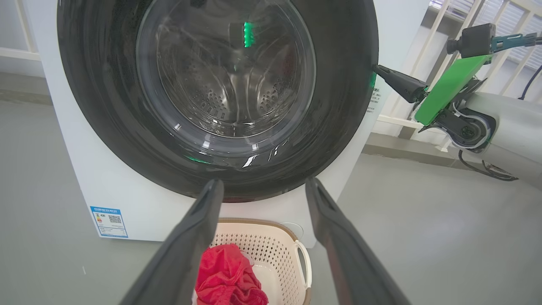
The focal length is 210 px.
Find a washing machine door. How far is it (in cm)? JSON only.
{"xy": [342, 105], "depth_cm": 33.6}
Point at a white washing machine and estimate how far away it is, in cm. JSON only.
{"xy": [105, 177], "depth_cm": 39.8}
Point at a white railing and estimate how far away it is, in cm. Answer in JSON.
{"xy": [432, 34], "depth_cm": 112.4}
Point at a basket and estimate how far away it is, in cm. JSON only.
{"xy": [271, 227], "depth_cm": 49.8}
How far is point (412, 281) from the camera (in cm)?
57.7
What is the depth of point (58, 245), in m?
0.469
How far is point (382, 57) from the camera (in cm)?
33.4
